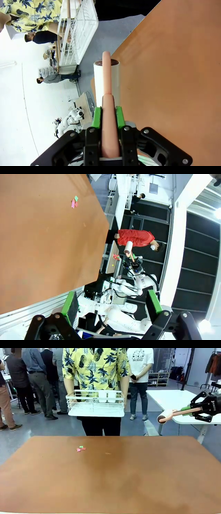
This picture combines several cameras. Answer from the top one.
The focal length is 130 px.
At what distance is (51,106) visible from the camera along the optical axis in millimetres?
4799

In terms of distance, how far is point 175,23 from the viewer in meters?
0.319

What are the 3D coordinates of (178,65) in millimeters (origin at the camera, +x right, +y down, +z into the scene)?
(213, -62, 345)

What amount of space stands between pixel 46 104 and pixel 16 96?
1413mm

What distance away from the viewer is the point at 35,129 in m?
4.194

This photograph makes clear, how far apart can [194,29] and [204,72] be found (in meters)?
0.122

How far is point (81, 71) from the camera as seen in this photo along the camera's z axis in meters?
5.204

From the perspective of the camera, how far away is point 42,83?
486.8 cm

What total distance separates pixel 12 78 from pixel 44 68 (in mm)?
1600

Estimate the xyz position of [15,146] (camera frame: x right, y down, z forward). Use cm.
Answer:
(-382.5, 243.0, 350.2)

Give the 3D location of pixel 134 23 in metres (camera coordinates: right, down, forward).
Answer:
(0.406, -1.075, 1.956)

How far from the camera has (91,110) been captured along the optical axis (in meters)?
1.892

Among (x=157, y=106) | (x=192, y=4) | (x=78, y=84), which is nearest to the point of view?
(x=192, y=4)

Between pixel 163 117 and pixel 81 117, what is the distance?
6.570 ft

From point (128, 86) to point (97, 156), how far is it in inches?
21.25

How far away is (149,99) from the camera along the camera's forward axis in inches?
19.41

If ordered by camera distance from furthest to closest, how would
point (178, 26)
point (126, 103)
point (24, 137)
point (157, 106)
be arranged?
point (24, 137), point (126, 103), point (157, 106), point (178, 26)

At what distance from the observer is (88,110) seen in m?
1.912

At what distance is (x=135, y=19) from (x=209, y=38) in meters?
1.932

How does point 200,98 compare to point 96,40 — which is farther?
point 96,40

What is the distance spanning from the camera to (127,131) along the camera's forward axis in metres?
0.114

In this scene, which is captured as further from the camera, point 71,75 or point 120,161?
point 71,75

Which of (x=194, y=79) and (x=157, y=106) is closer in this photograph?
(x=194, y=79)
